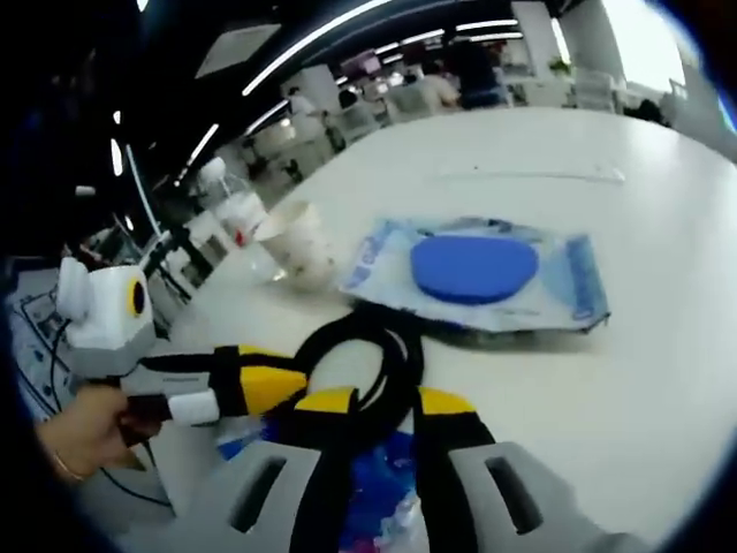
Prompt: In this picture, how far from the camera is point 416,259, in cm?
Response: 21.0 centimeters.

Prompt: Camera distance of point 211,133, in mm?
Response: 3661 millimeters.

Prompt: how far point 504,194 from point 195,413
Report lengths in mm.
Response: 350 millimeters.

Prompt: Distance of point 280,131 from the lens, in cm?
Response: 419.7 centimeters.

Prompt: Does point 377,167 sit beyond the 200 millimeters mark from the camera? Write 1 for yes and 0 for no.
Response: 1

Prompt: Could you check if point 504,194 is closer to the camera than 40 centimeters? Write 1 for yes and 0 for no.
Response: 1

